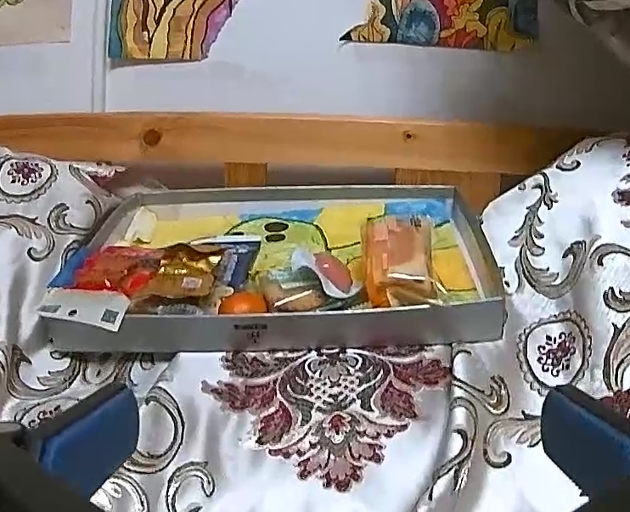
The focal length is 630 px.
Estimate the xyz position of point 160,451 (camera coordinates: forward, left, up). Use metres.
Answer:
(0.378, 0.099, -0.124)

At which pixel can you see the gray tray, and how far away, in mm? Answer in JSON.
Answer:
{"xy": [278, 327], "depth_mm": 448}

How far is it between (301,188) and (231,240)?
0.103 meters

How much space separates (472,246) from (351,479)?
27.5 cm

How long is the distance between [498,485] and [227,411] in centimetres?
18.1

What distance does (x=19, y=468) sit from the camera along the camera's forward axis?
0.254ft

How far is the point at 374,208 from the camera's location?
666 mm

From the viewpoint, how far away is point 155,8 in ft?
2.353

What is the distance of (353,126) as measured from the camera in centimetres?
67.8

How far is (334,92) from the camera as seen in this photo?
737 millimetres

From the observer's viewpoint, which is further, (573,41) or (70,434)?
(573,41)

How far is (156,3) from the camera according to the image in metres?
0.716

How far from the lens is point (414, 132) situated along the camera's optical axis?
26.61 inches

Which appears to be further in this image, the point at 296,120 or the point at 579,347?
the point at 296,120

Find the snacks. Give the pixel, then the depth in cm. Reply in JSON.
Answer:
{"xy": [189, 272], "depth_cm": 49.6}

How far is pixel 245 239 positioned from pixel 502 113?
1.157 ft

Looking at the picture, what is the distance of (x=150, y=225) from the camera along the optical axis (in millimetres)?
666

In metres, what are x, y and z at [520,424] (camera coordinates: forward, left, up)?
(0.386, -0.133, -0.111)

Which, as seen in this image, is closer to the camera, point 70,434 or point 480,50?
point 70,434
